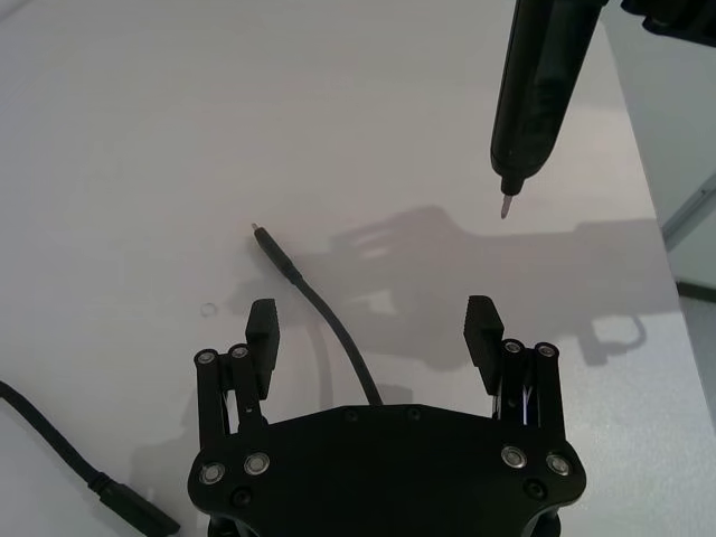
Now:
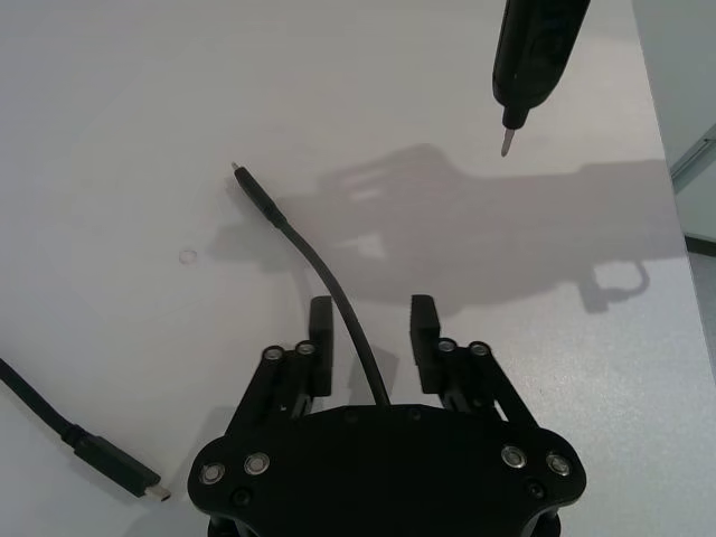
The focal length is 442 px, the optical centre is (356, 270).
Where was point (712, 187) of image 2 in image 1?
[713, 237]
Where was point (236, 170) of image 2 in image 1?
[256, 230]
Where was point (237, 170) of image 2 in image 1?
[257, 230]
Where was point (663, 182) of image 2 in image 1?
[656, 241]
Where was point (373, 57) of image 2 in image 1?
[381, 125]
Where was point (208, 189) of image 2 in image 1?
[230, 247]
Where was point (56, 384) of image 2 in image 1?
[84, 432]
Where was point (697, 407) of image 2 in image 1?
[700, 461]
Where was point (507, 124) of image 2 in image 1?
[505, 191]
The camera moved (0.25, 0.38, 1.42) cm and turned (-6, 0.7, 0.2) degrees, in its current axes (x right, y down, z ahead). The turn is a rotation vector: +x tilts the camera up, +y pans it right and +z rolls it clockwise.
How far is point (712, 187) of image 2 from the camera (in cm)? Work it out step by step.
Match in image 1: (713, 237)
Lens distortion: small
Without the rotation = (713, 237) rotated by (6, -0.7, -0.2) degrees = (709, 189)
Shift in x = 709 - 712 = -3 px, too small to triangulate
Estimated depth ≈ 103.3 cm
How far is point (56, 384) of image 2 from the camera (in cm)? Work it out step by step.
Match in image 1: (84, 432)
Lens distortion: small
Without the rotation = (84, 432) rotated by (6, -0.7, -0.2) degrees = (86, 383)
Shift in x = 86 - 56 = 30 px
Pixels from centre = 86 - 356 = -270 px
Depth = (focal length · move right - pixels from centre · move ahead) / shift = (442 · 0.25 - (-270) · 1.42) / 30 = (110.5 - (-383.4)) / 30 = 493.9 / 30 = 16.5 cm
